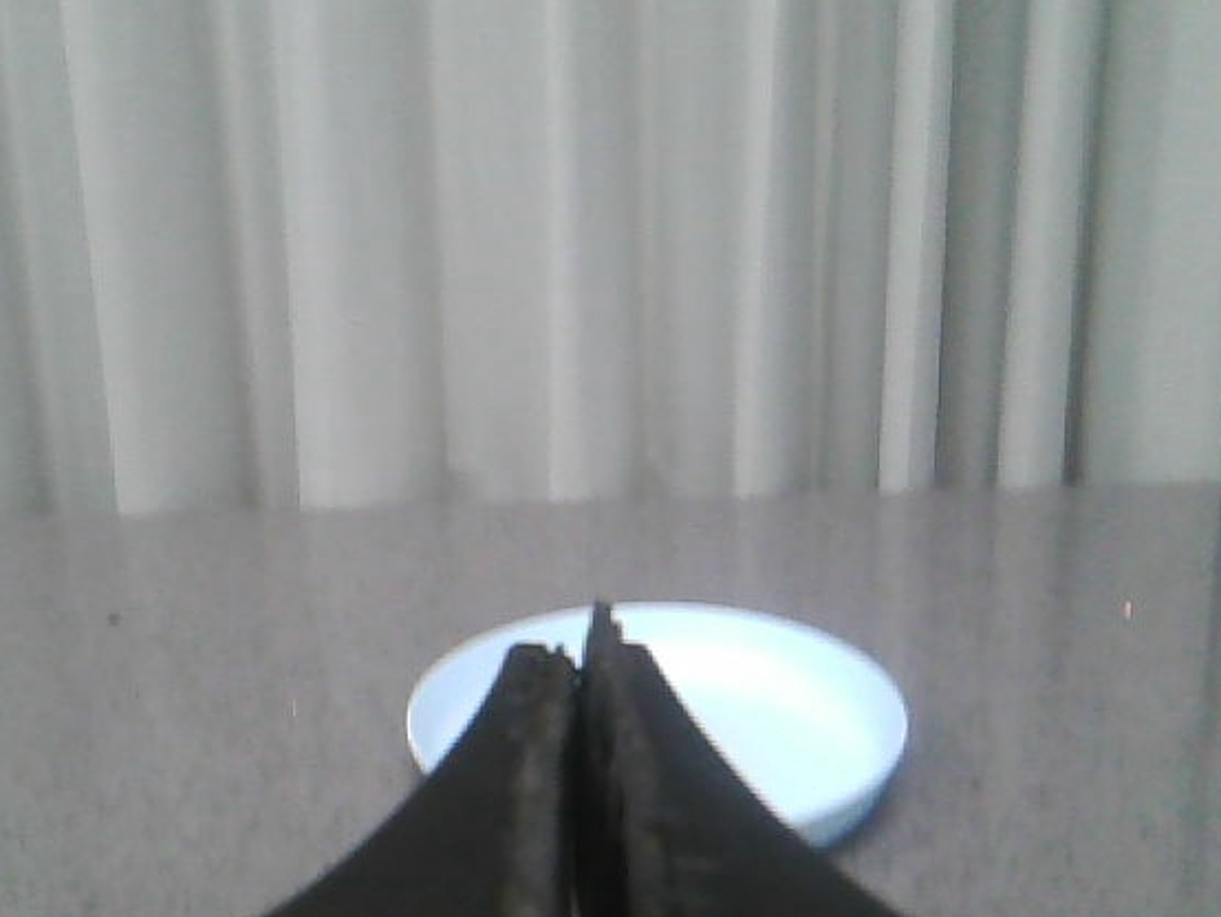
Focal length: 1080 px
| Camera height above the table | 19.5 cm |
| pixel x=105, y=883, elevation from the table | 0.0 cm |
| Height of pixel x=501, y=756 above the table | 15.1 cm |
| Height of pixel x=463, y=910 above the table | 15.3 cm |
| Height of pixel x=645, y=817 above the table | 15.1 cm |
